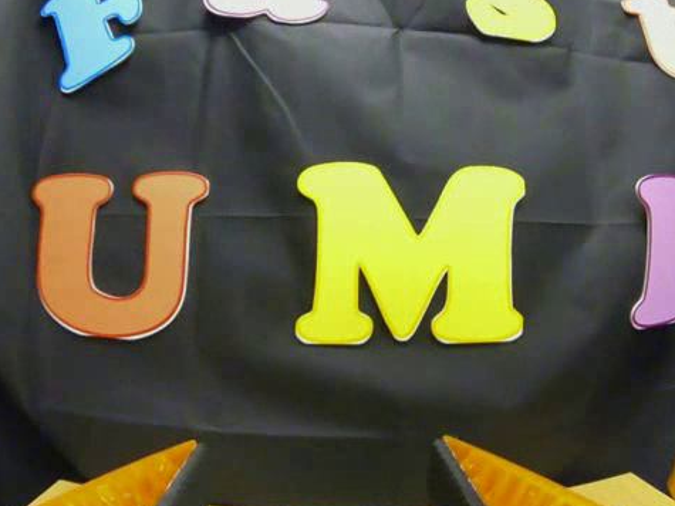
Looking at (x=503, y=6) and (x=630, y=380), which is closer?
(x=630, y=380)

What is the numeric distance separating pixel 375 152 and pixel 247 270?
0.912 ft

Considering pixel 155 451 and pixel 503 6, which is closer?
pixel 155 451

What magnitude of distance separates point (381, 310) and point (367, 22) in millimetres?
555

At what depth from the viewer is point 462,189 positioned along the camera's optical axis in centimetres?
66.1

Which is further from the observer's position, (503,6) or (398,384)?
(503,6)

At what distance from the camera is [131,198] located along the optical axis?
67.1 cm

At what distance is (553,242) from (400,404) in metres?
0.369

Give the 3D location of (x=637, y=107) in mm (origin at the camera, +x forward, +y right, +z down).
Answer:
(665, 551, -307)

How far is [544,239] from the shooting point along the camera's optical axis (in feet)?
2.162

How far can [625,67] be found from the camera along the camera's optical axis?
0.677 meters

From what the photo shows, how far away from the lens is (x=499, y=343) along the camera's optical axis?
0.642m

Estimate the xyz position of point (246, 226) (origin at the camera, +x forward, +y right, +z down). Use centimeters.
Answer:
(66.7, -13.5, -4.5)

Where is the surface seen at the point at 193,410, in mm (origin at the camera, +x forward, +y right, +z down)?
(628, -218, 270)

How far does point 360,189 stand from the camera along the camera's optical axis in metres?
0.662

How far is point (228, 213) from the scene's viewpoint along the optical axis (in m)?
0.669

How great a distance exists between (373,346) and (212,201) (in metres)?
0.345

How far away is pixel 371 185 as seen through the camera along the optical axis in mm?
662

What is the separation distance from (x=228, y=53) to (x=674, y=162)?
0.827 meters

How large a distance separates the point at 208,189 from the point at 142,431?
17.57 inches

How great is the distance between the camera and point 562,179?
0.671 metres
